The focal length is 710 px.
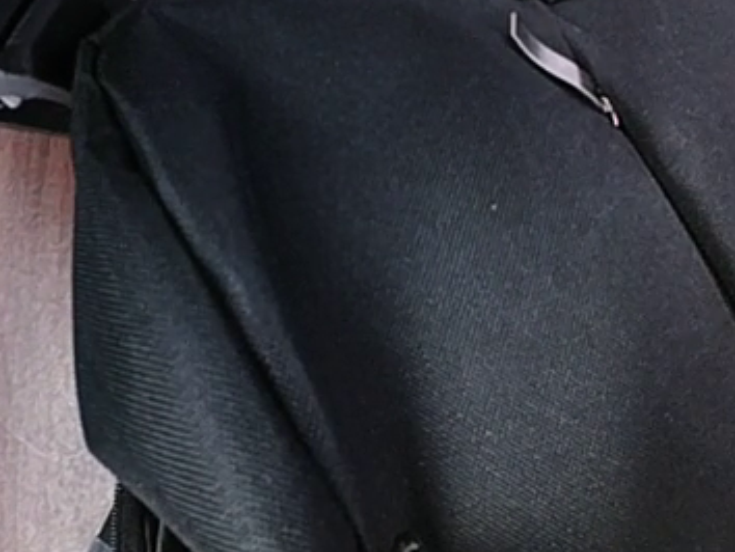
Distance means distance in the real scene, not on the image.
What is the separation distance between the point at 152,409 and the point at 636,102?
0.376 ft

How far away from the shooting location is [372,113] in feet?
0.427

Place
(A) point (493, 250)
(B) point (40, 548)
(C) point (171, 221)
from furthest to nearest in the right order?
(B) point (40, 548) → (A) point (493, 250) → (C) point (171, 221)

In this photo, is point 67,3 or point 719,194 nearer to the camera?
point 67,3

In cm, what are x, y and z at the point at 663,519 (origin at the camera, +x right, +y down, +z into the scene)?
(5.1, 4.3, 11.0)

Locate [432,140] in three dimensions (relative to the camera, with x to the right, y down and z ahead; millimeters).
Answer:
(12, -25, 128)

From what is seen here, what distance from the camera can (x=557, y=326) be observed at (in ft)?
0.392

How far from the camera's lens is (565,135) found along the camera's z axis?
13.2 cm

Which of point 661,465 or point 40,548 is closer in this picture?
point 661,465

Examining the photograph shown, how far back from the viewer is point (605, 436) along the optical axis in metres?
0.114

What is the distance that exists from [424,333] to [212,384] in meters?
0.043

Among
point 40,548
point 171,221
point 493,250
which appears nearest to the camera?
point 171,221

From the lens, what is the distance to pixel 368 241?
4.83 inches

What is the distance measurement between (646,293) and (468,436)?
0.139ft

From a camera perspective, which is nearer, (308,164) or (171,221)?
(171,221)

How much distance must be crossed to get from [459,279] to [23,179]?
0.594 feet

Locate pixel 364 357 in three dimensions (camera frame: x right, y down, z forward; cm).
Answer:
(0.0, 1.3, 11.5)

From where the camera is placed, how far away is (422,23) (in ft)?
0.455

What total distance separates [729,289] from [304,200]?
3.39 inches

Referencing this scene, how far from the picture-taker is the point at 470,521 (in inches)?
4.30

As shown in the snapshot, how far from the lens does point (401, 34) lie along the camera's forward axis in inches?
5.40

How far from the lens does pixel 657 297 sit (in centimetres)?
12.3
